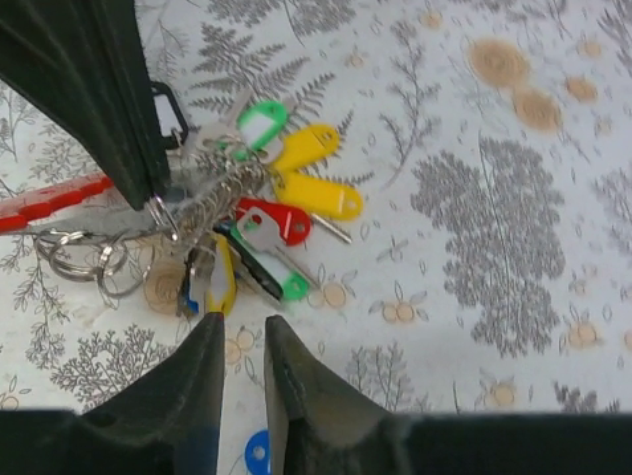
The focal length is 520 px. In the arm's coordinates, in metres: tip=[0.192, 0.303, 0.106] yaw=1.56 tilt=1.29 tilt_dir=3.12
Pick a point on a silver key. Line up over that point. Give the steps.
Silver key: pixel (257, 227)
Where the gripper would land: (233, 390)
Gap right in the picture ≈ 0.011 m
Gap up in the picture ≈ 0.077 m
Picture right, in the arm's axes = (cos(yaw), sin(yaw)) = (cos(1.56), sin(1.56)) = (0.011, 1.000)
Picture up, in the arm's axes = (-sin(yaw), cos(yaw)) = (-1.000, 0.011)
Move = gap right × picture right + gap up × picture up = 0.011 × (0.011, 1.000) + 0.077 × (-1.000, 0.011) = (-0.077, 0.012) m
Goal = tip + move = (0.192, 0.303) + (-0.077, 0.012) = (0.115, 0.315) m
Length of the move = √((-0.077)² + 0.012²) = 0.078 m
Lined up already (within 0.02 m)? 0.078 ≥ 0.02, so no
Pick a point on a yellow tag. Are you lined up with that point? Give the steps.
Yellow tag: pixel (313, 143)
Where the gripper would land: (233, 390)
Gap right in the picture ≈ 0.044 m
Gap up in the picture ≈ 0.135 m
Picture right, in the arm's axes = (cos(yaw), sin(yaw)) = (cos(1.56), sin(1.56)) = (0.011, 1.000)
Picture up, in the arm's axes = (-sin(yaw), cos(yaw)) = (-1.000, 0.011)
Move = gap right × picture right + gap up × picture up = 0.044 × (0.011, 1.000) + 0.135 × (-1.000, 0.011) = (-0.135, 0.045) m
Goal = tip + move = (0.192, 0.303) + (-0.135, 0.045) = (0.057, 0.348) m
Length of the move = √((-0.135)² + 0.045²) = 0.142 m
Lined up (within 0.02 m)? 0.142 ≥ 0.02, so no
